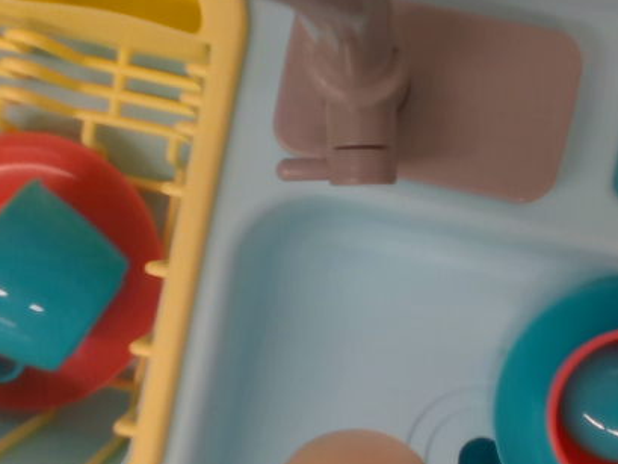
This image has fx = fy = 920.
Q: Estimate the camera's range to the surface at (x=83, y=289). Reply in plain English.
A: Looks like 300 millimetres.
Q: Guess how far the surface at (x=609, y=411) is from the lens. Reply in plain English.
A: Somewhere near 304 millimetres.
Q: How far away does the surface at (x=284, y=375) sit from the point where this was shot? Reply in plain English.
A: Depth: 344 millimetres.
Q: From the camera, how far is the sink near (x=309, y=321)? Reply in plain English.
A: Roughly 344 millimetres from the viewpoint.
